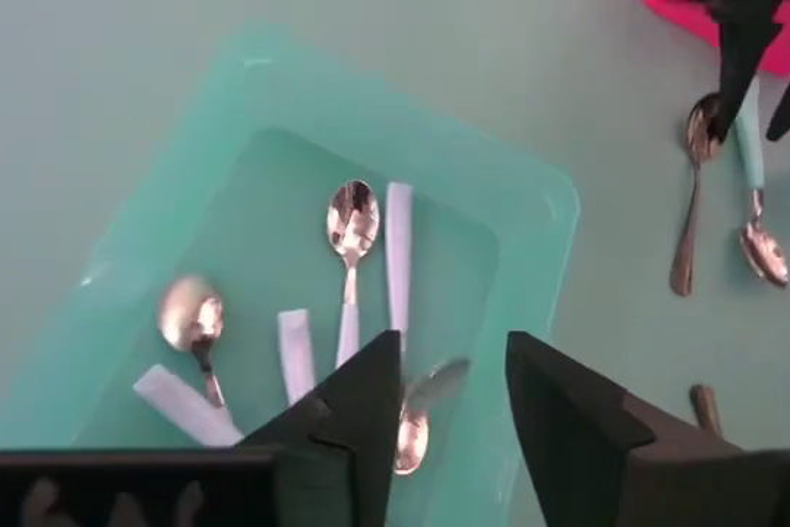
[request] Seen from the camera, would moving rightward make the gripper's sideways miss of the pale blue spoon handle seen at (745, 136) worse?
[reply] No
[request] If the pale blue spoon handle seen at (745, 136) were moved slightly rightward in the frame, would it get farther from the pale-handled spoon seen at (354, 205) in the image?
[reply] Yes
